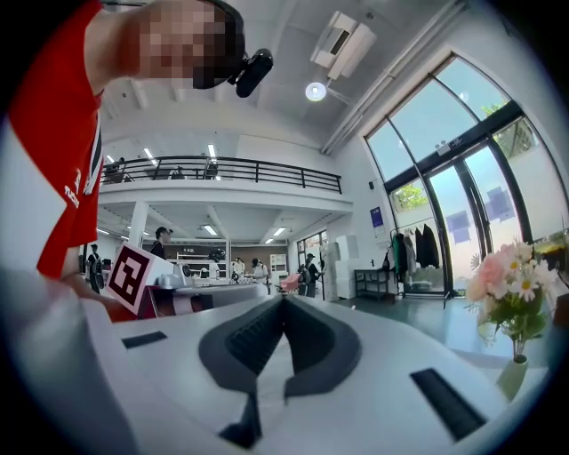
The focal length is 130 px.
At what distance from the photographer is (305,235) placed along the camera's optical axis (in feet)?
20.670

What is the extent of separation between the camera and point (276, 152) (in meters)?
3.936

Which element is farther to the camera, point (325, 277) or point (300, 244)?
point (300, 244)

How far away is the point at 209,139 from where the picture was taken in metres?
4.463

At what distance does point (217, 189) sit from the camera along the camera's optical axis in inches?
108.02

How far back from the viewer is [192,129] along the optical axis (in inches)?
129.37

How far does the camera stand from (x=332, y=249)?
406.2 centimetres

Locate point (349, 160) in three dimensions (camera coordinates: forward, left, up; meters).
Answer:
(3.901, -2.070, 2.188)

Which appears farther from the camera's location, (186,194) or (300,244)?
(300,244)

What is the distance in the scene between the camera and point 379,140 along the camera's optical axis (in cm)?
306.6

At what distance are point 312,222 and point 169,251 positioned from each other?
7758mm

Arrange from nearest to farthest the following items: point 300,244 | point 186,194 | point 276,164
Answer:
1. point 186,194
2. point 276,164
3. point 300,244

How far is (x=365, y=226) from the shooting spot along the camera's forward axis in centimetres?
336.3

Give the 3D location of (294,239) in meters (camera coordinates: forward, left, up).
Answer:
(6.867, -0.415, -0.646)

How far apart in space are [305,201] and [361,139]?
8.912ft

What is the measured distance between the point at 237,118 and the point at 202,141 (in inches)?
79.38

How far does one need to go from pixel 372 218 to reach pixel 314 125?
4208mm

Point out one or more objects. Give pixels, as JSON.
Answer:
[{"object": "flowers", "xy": [511, 283]}]
